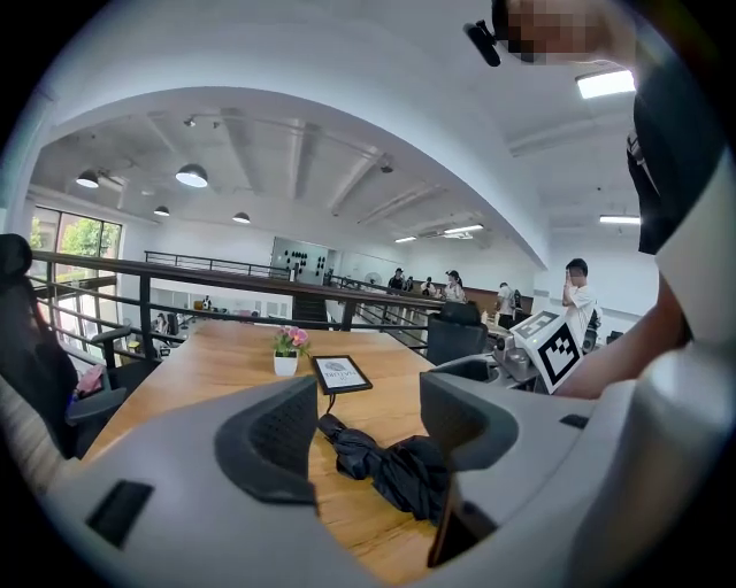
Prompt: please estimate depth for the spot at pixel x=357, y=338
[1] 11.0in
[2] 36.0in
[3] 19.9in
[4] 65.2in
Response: 2

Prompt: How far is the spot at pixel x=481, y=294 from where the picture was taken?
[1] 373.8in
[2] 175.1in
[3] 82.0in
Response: 2

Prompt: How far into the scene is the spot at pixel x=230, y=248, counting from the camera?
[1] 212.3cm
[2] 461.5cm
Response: 2

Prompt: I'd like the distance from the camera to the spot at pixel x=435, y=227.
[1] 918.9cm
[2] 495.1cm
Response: 2

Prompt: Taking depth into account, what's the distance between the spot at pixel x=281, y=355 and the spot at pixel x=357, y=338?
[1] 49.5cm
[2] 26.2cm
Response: 1

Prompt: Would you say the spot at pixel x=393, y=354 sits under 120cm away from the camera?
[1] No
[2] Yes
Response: 2

